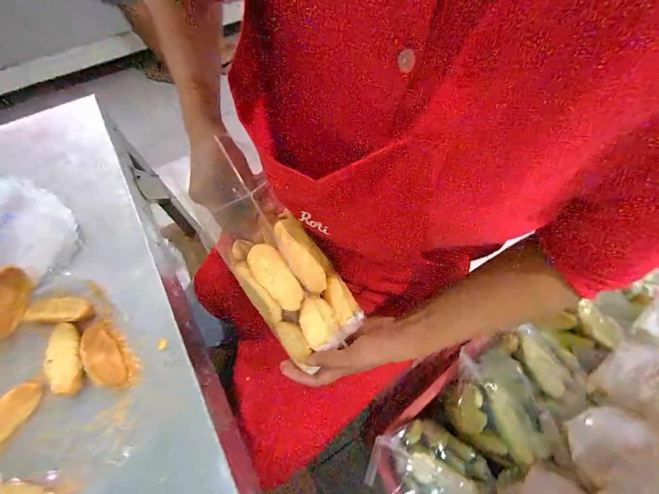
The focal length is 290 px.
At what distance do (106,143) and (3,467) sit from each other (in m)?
0.540

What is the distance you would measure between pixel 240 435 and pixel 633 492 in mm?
466

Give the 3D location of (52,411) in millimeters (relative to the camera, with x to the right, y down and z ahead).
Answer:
(-337, 201, 352)

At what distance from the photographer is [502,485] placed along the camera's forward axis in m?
0.367

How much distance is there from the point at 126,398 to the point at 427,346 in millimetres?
379

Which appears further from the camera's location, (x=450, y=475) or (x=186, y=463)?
(x=186, y=463)

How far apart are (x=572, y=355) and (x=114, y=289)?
2.515ft

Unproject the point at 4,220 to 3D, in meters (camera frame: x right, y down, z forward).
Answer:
(-0.506, -0.042, 0.449)

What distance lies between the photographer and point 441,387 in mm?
471

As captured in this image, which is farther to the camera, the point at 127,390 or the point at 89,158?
the point at 89,158

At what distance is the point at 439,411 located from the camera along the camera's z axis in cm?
45.4

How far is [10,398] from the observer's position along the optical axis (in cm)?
35.8

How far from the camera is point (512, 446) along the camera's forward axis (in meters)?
0.383

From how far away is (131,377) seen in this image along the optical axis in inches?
14.55

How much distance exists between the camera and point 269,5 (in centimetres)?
38.6

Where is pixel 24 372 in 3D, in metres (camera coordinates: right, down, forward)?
(-0.417, 0.172, 0.395)

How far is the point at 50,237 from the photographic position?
45.5 centimetres

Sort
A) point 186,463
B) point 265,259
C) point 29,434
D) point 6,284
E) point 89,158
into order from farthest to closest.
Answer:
point 89,158
point 186,463
point 6,284
point 29,434
point 265,259

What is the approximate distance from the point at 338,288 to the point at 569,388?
38.2cm

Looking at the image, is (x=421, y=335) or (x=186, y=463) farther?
(x=186, y=463)

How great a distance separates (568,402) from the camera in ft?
1.346

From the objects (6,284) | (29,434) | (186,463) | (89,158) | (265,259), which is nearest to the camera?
(265,259)

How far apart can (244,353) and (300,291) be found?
10.19 inches
